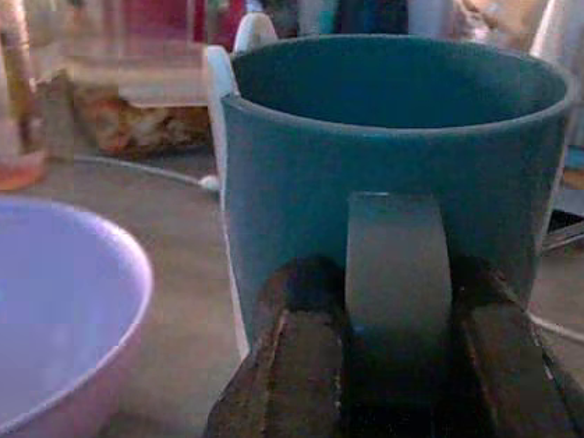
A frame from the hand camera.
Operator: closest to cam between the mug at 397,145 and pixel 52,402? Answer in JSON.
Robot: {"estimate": "mug at 397,145"}
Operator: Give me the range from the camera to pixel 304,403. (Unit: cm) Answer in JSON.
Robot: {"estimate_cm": 5.9}
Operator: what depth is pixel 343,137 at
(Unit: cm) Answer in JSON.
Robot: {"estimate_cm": 8.7}
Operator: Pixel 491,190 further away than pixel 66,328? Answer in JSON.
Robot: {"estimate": false}
